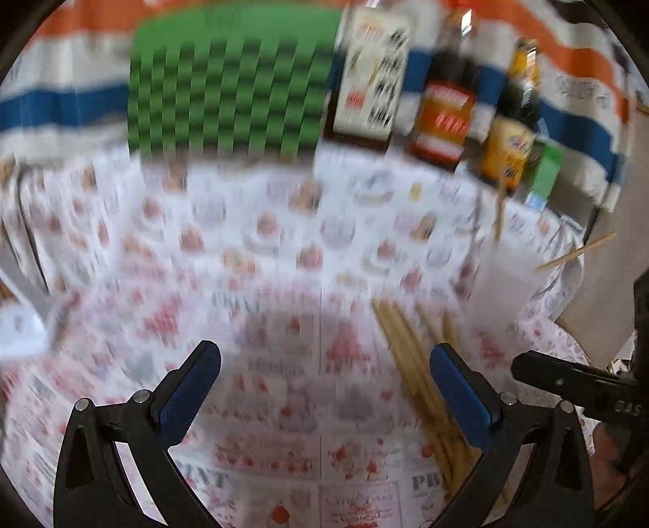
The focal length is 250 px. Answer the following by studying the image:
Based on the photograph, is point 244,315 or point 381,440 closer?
point 381,440

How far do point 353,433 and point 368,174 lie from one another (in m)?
0.217

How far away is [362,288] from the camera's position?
29.0cm

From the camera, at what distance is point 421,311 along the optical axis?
0.897ft

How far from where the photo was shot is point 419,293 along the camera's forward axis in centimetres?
30.2

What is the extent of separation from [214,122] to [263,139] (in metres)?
0.043

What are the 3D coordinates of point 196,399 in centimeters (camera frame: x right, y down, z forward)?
(-4.9, 4.9, 7.8)

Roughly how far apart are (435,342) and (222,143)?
273mm

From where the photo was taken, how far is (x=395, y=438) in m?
0.150

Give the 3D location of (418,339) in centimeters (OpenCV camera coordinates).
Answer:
(9.9, 7.0, 23.7)

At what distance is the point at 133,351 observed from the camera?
16.3cm

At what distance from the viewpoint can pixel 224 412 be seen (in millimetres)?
147

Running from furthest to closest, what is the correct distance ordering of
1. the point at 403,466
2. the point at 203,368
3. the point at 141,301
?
the point at 141,301, the point at 403,466, the point at 203,368

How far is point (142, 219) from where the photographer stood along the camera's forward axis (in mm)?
215

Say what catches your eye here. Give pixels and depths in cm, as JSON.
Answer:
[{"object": "cup", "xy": [503, 293], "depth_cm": 22.4}, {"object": "tablecloth", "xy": [243, 252], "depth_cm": 25.8}, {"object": "green box", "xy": [231, 77], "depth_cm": 13.4}]

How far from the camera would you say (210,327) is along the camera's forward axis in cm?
20.7

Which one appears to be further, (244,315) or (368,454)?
(244,315)

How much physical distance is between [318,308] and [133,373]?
18.9 centimetres
